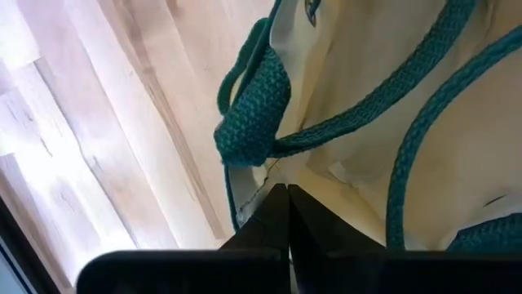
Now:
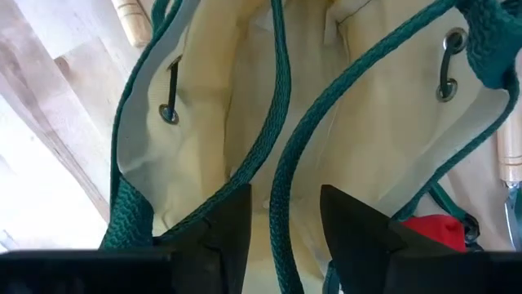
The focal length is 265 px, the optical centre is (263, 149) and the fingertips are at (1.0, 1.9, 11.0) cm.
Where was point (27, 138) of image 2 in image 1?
[126, 72]
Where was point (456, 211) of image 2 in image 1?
out of view
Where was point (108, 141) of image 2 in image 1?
[201, 84]
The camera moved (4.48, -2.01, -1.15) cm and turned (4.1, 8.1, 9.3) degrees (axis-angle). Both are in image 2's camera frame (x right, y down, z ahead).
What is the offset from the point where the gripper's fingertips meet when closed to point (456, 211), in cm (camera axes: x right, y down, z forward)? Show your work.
In image 1: out of view, so can't triangulate
Estimated depth ≈ 24.1 cm
Right of the camera ≈ 17.8 cm
Down from the camera ≈ 5.7 cm
From the fingertips = (right, down, depth) - fingertips = (17.8, 5.7, 24.1) - (1.0, 1.9, 11.0) = (16.8, 3.8, 13.1) cm
Between the fingers? no
